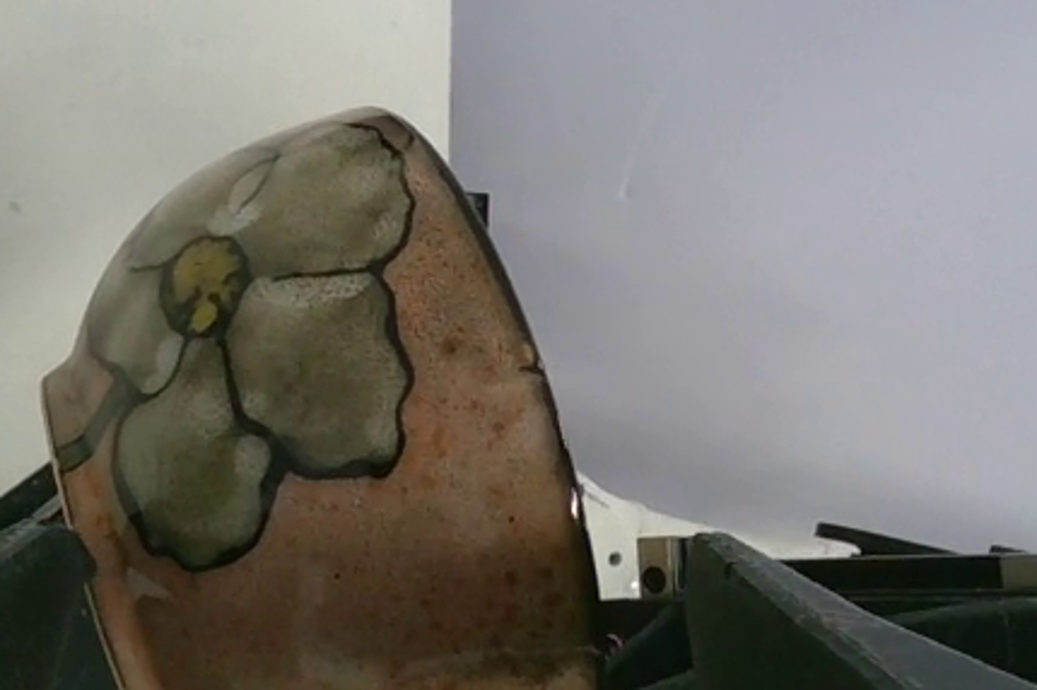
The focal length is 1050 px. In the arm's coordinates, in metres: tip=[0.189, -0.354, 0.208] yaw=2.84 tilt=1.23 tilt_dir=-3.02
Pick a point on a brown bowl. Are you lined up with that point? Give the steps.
Brown bowl: at (314, 469)
Going straight down, the gripper lands at: (375, 551)
Offset right in the image ≈ -0.007 m
Offset up in the image ≈ 0.017 m
Image right, in the arm's axes = (cos(yaw), sin(yaw)) = (cos(2.84), sin(2.84)) = (-0.955, 0.297)
Image up, in the arm's axes = (-sin(yaw), cos(yaw)) = (-0.297, -0.955)
Move = offset right × image right + offset up × image up = -0.007 × (-0.955, 0.297) + 0.017 × (-0.297, -0.955) = (0.002, -0.018) m
Target = tip + move = (0.189, -0.354) + (0.002, -0.018) = (0.191, -0.372) m
Length of the move = √(0.002² + (-0.018)²) = 0.018 m
Lined up (within 0.02 m)? 0.018 < 0.02, so yes
